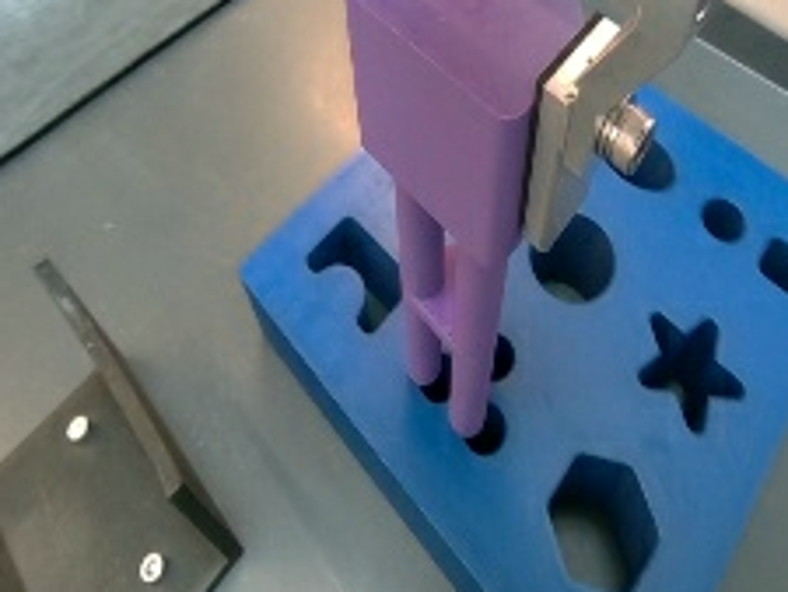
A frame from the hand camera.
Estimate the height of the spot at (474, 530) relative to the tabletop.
51 mm

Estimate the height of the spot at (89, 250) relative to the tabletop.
0 mm

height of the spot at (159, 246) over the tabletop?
0 mm

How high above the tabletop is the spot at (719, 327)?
50 mm

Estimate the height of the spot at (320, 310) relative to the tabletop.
51 mm

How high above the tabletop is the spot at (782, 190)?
50 mm

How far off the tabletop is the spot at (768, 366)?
49 mm

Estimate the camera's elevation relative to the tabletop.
279 mm

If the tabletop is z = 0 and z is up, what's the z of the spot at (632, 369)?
50 mm

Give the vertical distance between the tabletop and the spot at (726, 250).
50 mm

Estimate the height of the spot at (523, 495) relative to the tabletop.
50 mm

